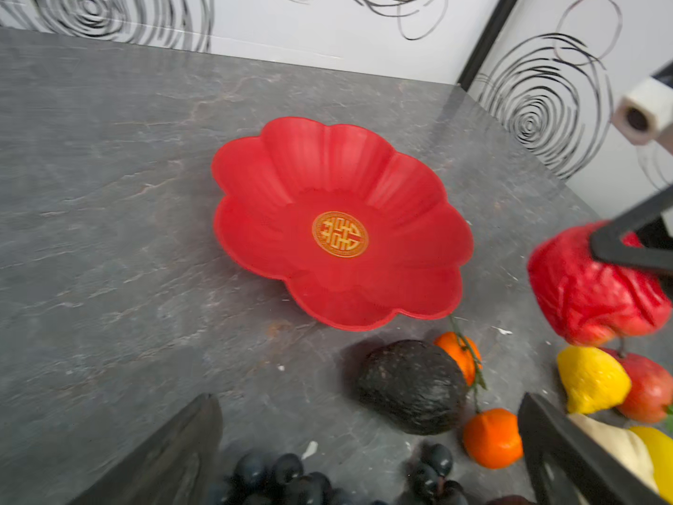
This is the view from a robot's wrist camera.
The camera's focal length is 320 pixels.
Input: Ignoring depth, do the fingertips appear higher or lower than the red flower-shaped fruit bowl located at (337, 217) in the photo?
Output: In the photo, the fingertips appear lower than the red flower-shaped fruit bowl located at (337, 217).
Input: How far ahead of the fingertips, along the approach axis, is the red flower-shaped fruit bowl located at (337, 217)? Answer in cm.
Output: About 25.8 centimetres along the axis.
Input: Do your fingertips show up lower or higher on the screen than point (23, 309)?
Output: The fingertips are lower in the image.
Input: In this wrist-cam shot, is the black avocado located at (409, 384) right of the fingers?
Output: yes
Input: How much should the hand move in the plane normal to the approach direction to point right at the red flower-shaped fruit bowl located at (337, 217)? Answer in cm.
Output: Move 3.3 centimetres left and 6.1 centimetres down.
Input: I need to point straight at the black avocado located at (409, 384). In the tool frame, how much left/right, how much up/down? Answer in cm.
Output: Move 2.7 centimetres right and 9.1 centimetres down.
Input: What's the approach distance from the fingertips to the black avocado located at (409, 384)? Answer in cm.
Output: Still 8.1 centimetres.
